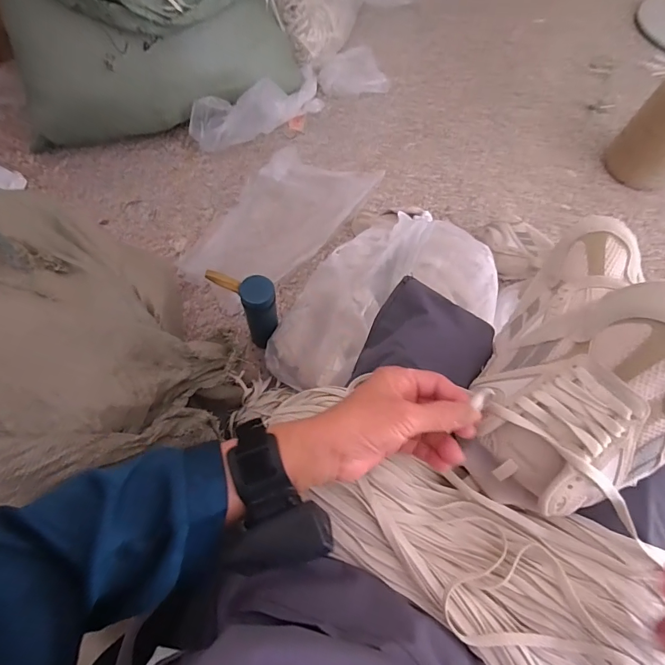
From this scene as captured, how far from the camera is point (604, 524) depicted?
345mm

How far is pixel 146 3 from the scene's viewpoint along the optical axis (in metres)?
0.85

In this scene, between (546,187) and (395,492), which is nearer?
(395,492)

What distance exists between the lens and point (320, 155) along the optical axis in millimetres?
1140

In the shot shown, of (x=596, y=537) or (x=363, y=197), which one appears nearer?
(x=596, y=537)

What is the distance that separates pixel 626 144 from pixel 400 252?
0.85 metres

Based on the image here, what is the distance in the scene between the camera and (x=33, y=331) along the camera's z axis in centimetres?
47.2

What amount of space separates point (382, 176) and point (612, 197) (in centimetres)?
65.0

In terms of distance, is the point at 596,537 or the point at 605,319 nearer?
the point at 605,319

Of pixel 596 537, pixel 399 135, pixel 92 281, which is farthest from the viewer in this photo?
pixel 399 135

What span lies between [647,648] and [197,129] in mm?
1196

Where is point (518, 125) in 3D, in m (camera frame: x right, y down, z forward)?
(0.568, -0.633, 1.253)

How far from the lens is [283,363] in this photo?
811mm

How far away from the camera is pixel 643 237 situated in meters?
1.08

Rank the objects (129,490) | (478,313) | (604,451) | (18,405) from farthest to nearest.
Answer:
1. (478,313)
2. (18,405)
3. (604,451)
4. (129,490)

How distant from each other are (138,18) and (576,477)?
110.9cm

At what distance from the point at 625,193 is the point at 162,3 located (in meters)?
1.25

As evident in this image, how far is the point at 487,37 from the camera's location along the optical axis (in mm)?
1432

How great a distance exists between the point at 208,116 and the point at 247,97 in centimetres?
11.8

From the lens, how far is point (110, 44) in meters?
0.90

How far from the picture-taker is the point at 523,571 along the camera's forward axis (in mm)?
332

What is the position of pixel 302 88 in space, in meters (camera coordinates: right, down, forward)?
(-0.084, -0.686, 1.152)

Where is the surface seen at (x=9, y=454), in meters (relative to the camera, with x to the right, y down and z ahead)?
(-0.318, 0.120, 0.404)
